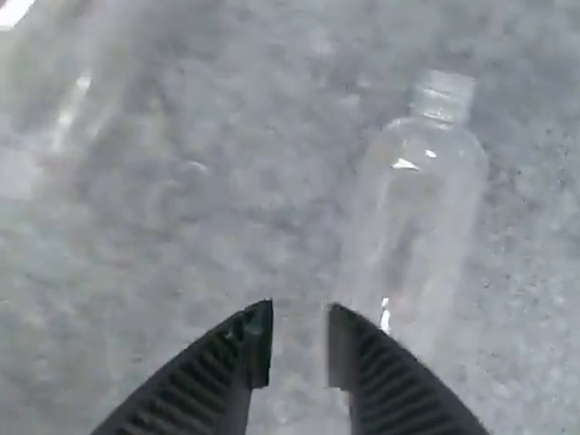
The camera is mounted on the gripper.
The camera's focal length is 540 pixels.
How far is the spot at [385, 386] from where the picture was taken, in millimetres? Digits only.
103
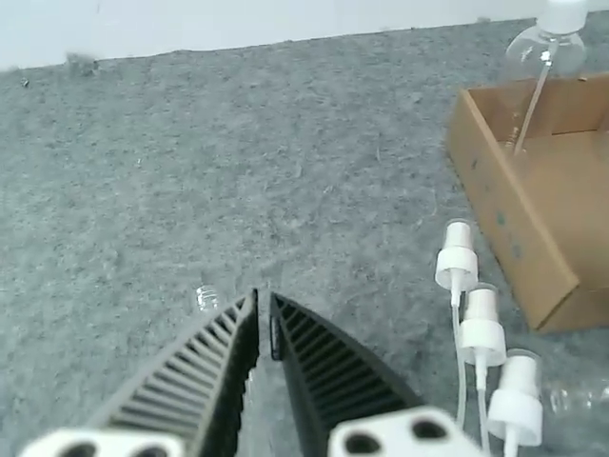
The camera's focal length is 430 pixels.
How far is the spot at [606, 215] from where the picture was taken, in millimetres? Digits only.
307
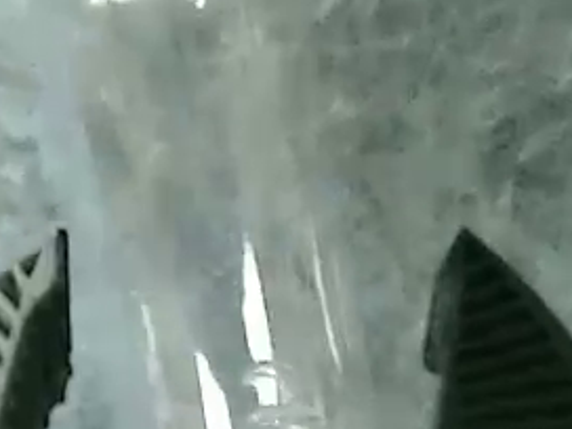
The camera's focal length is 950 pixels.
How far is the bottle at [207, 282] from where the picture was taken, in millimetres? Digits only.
170
